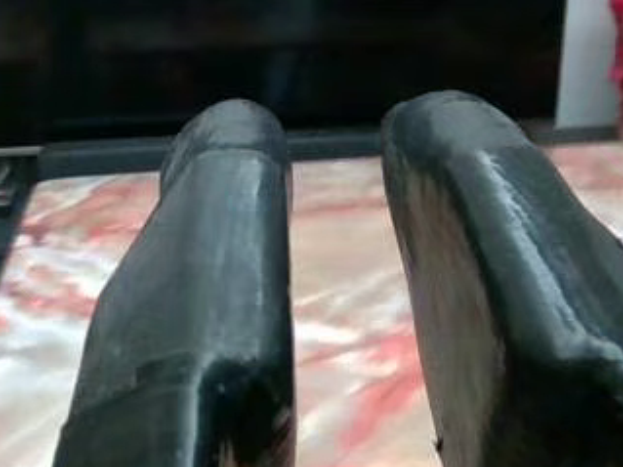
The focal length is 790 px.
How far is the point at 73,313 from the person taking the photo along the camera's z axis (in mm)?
547

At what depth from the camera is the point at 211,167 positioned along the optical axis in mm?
76

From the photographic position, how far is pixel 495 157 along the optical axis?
76 mm

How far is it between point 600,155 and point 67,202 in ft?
1.93

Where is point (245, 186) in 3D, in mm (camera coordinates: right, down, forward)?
(-6, -4, 73)

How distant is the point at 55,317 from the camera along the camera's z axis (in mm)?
543

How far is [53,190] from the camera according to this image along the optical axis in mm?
799

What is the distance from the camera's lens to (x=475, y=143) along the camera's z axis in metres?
0.08

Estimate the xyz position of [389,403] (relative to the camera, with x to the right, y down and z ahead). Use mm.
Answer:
(42, 94, 462)

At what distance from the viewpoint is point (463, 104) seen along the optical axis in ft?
0.29

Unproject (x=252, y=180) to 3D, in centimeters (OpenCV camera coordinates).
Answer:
(-0.6, -0.5, 7.4)

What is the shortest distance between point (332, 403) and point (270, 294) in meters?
0.41

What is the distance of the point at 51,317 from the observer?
542mm

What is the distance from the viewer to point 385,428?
44.1cm
